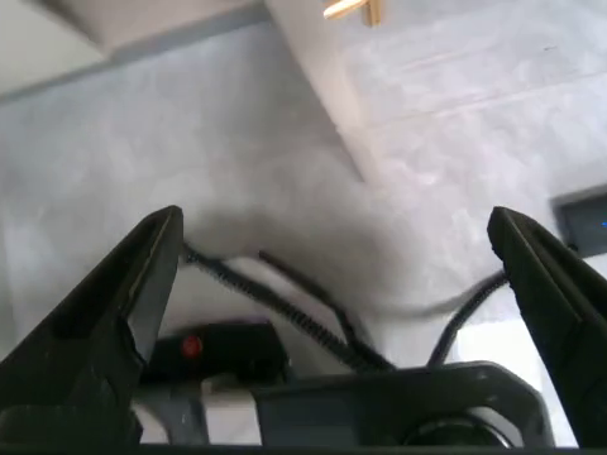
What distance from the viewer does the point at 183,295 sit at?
86.8 cm

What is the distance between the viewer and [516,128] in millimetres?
749

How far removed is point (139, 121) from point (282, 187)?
363 mm

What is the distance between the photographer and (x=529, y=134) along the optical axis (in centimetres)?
74.4

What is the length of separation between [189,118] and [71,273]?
1.540 ft

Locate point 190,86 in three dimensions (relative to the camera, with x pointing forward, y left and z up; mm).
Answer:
(895, 245, 305)

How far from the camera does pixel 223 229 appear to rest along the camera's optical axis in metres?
0.880

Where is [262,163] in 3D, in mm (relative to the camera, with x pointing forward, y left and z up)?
(862, 85, 133)

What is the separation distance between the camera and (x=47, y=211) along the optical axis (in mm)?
988

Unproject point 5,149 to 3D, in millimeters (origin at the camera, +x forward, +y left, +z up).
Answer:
(1002, 720, 188)

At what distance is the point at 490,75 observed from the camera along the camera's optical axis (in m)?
0.762

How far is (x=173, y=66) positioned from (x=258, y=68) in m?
0.195

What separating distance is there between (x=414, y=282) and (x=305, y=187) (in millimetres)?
283

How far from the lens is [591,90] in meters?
0.720

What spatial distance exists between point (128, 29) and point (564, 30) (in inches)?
31.78

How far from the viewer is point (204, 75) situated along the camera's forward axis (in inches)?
34.98

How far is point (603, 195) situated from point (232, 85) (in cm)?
72.2

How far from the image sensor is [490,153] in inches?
29.92
